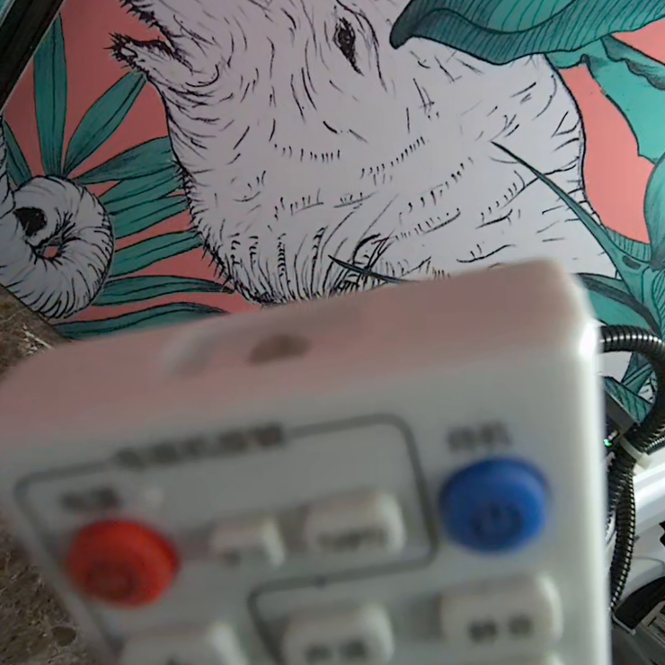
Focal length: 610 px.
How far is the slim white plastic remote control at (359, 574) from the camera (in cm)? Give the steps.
Physical size: about 4.7 cm
Endpoints: (52, 585), (603, 567)
Apparent size = sqrt((603 - 52)^2 + (585 - 567)^2) = 551 px
Distance = focal length * physical size / apparent size = 610 * 4.7 / 551 = 5.2 cm
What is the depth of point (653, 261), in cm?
73.1
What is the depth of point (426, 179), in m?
0.734
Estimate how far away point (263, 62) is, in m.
0.728
